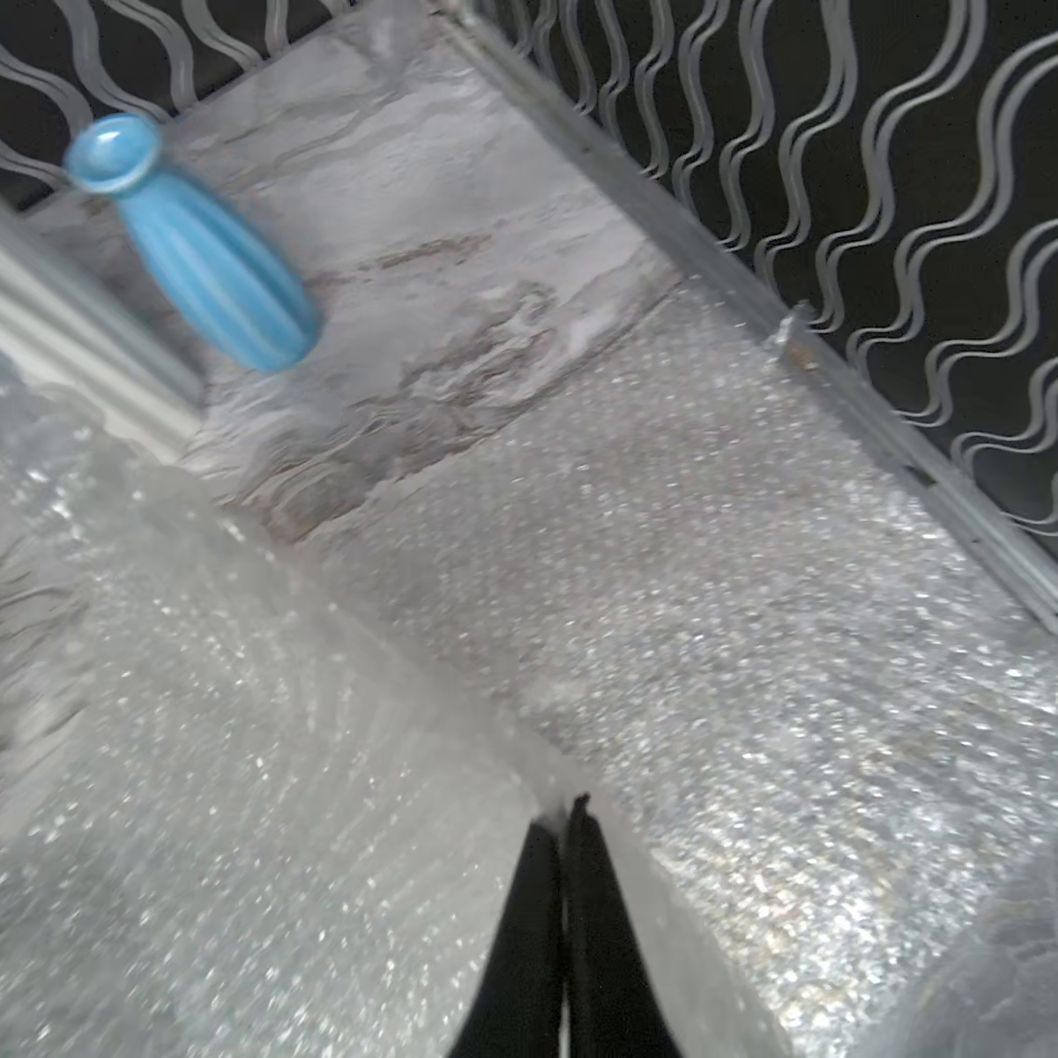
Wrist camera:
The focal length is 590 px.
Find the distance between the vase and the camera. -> 11 inches
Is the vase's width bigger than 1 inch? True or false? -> True
